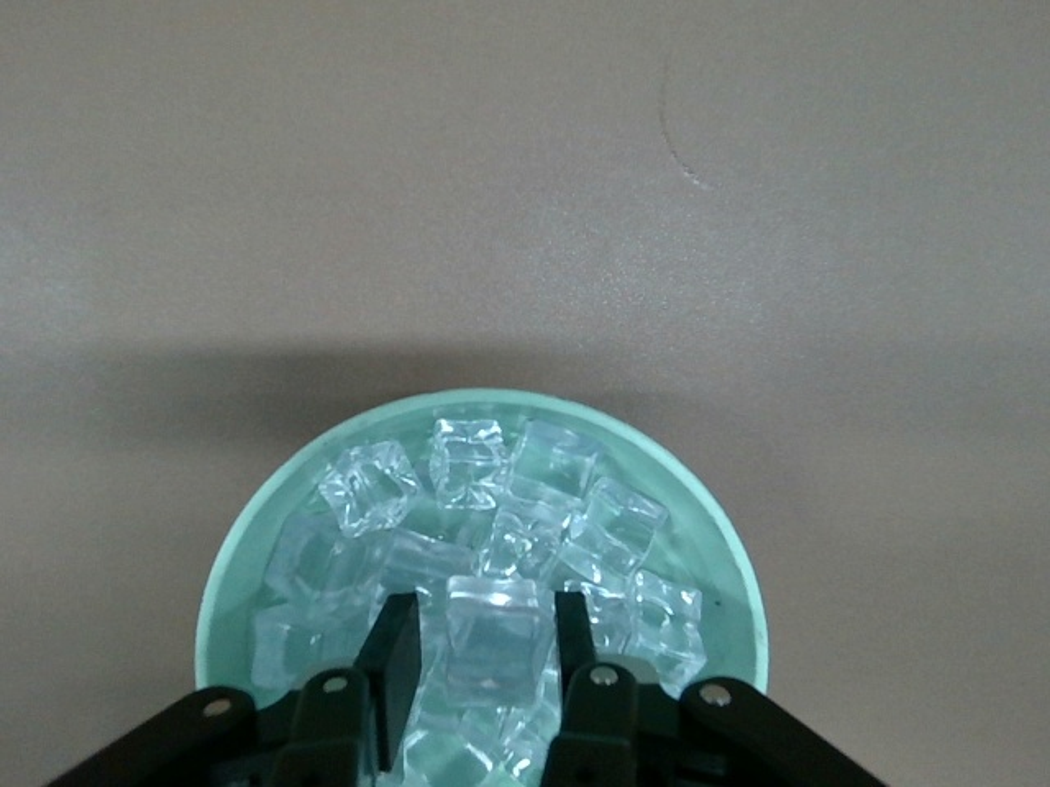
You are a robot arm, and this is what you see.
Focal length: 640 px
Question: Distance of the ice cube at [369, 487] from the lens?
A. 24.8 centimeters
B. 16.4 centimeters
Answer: B

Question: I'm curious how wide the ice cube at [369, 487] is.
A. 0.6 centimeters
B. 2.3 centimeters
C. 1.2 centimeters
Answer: B

